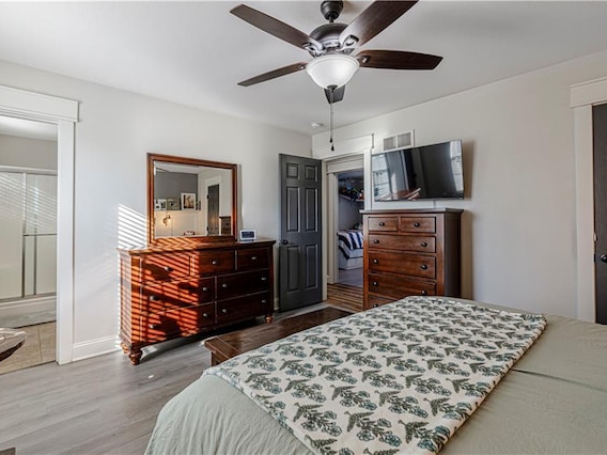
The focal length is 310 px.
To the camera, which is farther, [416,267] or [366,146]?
[366,146]

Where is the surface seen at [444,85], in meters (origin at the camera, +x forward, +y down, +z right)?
(3.00, -1.36, 1.34)

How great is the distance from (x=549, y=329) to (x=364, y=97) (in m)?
2.60

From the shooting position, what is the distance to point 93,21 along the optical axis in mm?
1916

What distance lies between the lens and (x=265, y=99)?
3.25 metres

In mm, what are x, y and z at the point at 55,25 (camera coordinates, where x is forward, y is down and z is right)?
(1944, -1319, -1619)

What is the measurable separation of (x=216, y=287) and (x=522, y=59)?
10.9ft

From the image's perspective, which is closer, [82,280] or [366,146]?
[82,280]

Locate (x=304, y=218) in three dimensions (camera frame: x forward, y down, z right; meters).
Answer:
(4.40, -0.13, 0.00)

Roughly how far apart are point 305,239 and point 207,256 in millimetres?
1671

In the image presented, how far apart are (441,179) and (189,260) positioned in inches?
104

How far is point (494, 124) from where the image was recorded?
296 cm

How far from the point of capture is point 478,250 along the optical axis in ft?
10.1

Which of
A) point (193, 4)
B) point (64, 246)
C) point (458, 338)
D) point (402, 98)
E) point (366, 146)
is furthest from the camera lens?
point (366, 146)

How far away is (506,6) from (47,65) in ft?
11.1

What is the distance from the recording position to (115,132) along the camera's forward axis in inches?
115

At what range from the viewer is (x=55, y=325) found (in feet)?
11.6

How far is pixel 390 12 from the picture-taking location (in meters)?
1.37

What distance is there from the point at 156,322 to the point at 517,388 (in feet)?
8.76

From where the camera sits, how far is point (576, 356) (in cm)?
115

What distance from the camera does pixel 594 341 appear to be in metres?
1.30

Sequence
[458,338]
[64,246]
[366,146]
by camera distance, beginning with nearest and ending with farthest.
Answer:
[458,338] < [64,246] < [366,146]

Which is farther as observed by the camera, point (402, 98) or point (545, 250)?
point (402, 98)
